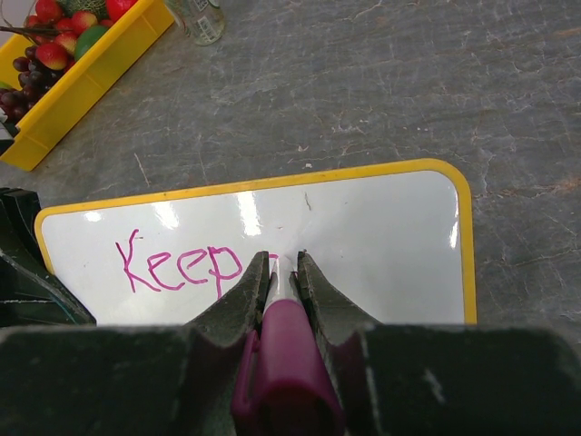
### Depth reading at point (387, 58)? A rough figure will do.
Approx. 407 millimetres.

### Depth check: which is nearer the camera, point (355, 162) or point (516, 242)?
Point (516, 242).

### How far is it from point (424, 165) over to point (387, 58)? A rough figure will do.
Approx. 283 millimetres.

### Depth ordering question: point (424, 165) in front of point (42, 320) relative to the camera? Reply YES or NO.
YES.

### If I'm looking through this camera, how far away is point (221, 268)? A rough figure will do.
Approx. 229 millimetres.

